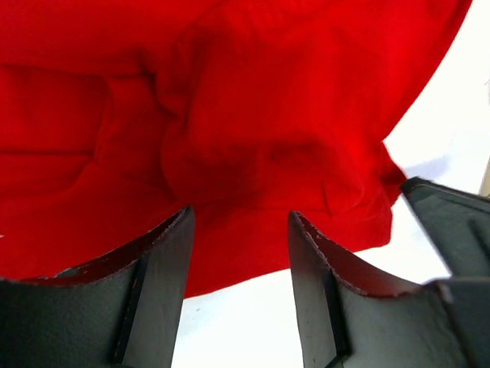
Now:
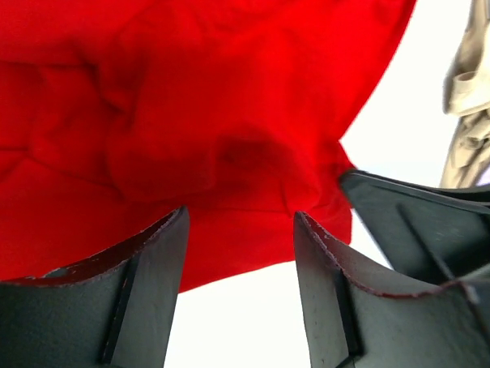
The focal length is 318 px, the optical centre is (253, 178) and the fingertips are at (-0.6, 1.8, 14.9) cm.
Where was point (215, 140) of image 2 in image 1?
[263, 143]
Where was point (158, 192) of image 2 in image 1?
[207, 193]
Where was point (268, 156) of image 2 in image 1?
[313, 157]
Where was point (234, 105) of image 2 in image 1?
[282, 108]
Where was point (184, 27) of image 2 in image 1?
[237, 32]
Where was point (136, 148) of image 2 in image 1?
[189, 152]
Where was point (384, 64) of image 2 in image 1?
[434, 62]
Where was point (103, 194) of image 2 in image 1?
[157, 195]
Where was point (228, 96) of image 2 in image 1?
[277, 99]
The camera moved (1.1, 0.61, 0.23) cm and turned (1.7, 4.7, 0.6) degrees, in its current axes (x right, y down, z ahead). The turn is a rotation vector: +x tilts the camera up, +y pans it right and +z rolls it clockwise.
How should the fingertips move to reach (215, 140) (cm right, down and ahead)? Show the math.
In image 1: (263, 143)
Lens distortion: small
Corrected for the turn = (263, 143) rotated by (-1.7, -4.7, -0.6) degrees = (237, 153)
Shift in x = 237 - 215 = 22 px
Pixels from centre = 237 - 253 = -16 px
Depth = (focal length · move right - pixels from centre · move ahead) / shift = (318 · 1.1 - (-16) · 0.23) / 22 = (349.8 - (-3.68)) / 22 = 353.48 / 22 = 16.1 cm
Right of the camera = (x - centre x) · depth / focal length = (215 - 253) · 16.1 / 318 = -1.9 cm
Down from the camera = (y - centre y) · depth / focal length = (140 - 178) · 16.1 / 318 = -1.9 cm
Offset = (right, down, depth) - fingertips = (-1.9, -1.9, 16.1) - (-0.6, 1.8, 14.9) = (-1.3, -3.7, 1.2) cm
Is that point where the fingertips would close? no
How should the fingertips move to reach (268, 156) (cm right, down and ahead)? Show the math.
In image 1: (313, 157)
Lens distortion: small
Corrected for the turn = (313, 157) rotated by (-1.7, -4.7, -0.6) degrees = (286, 166)
Shift in x = 286 - 268 = 18 px
Pixels from centre = 286 - 253 = 33 px
Depth = (focal length · move right - pixels from centre · move ahead) / shift = (318 · 1.1 - 33 · 0.23) / 18 = (349.8 - 7.59) / 18 = 342.21 / 18 = 19.0 cm
Right of the camera = (x - centre x) · depth / focal length = (268 - 253) · 19.0 / 318 = 0.9 cm
Down from the camera = (y - centre y) · depth / focal length = (156 - 178) · 19.0 / 318 = -1.3 cm
Offset = (right, down, depth) - fingertips = (0.9, -1.3, 19.0) - (-0.6, 1.8, 14.9) = (1.5, -3.1, 4.1) cm
Is that point where the fingertips would close? no
